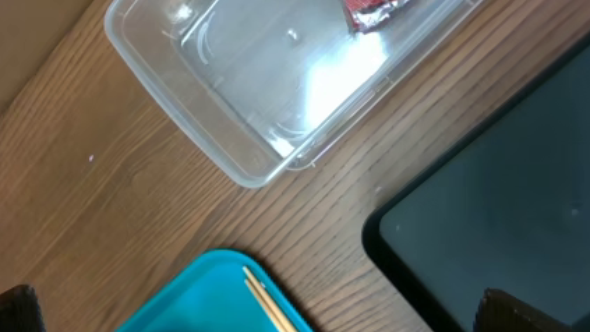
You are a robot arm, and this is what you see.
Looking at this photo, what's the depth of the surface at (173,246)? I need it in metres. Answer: About 0.451m
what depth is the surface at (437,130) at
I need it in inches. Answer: About 15.0in
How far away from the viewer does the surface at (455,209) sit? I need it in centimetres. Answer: About 38.1cm
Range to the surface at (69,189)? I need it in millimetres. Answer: About 481mm
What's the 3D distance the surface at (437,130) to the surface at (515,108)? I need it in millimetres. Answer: About 59mm
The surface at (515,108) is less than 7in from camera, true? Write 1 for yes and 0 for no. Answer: 0
